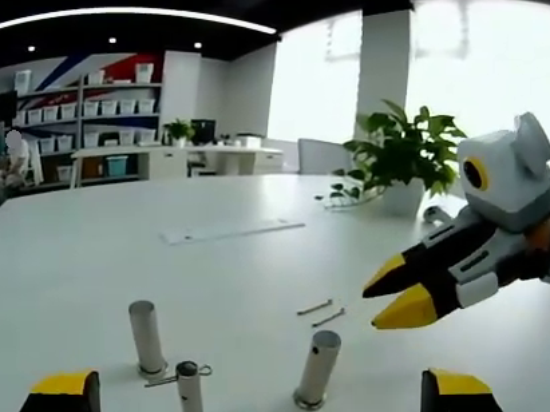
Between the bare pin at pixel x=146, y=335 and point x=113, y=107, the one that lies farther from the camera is point x=113, y=107.
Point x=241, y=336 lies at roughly 24.6 cm from the camera.
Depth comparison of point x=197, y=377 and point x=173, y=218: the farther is point x=173, y=218.
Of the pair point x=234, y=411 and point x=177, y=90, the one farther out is point x=177, y=90.
